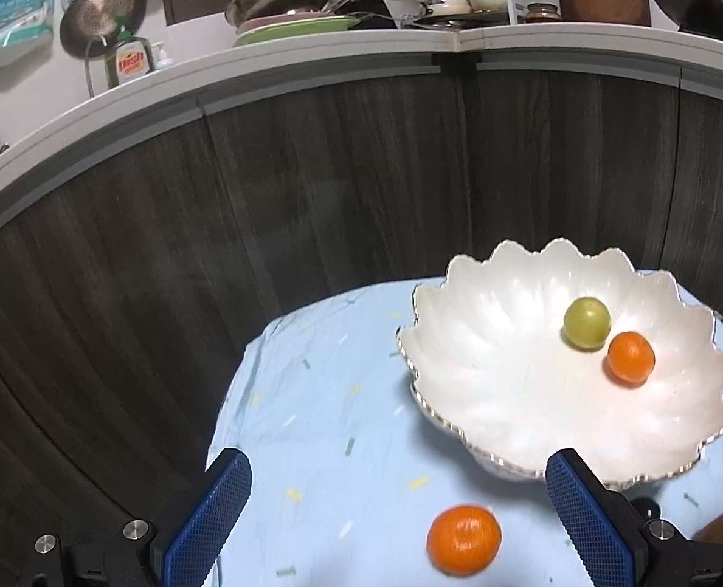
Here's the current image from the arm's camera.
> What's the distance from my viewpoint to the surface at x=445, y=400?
26.7cm
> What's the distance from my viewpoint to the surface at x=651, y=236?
42.0cm
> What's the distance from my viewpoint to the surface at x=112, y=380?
42.1cm
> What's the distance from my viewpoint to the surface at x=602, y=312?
29.0cm
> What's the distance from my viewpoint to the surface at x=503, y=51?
48.8cm
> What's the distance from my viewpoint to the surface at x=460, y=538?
17.1cm
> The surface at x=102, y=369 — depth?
40.8cm
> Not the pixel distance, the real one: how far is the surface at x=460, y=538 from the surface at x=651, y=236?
49.7cm
